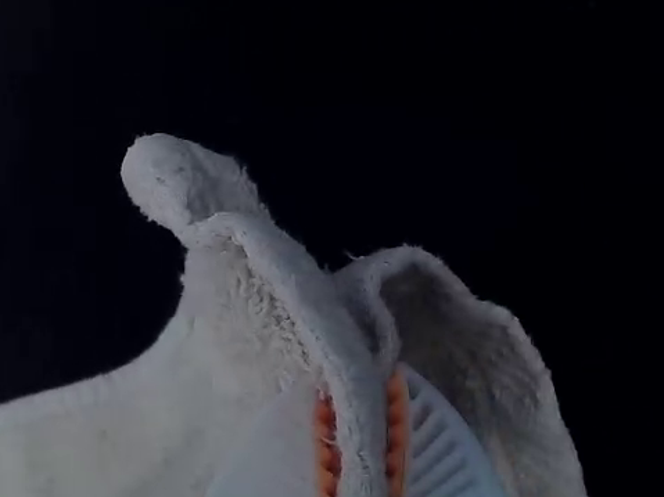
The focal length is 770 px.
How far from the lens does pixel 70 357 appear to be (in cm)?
26.2

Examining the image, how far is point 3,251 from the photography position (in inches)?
12.01

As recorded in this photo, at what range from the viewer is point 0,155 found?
1.055ft

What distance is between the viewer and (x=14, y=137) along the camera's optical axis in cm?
31.7

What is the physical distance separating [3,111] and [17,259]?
81 mm

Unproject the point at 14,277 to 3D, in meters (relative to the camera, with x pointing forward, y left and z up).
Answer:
(0.295, 0.133, -0.012)

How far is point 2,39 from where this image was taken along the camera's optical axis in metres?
0.335

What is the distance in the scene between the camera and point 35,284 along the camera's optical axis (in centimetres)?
28.4

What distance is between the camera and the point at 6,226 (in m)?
0.307

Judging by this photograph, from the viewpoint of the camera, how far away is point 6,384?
28.5cm

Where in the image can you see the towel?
[50, 486]

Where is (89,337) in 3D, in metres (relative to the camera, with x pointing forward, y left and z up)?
(0.258, 0.086, -0.031)
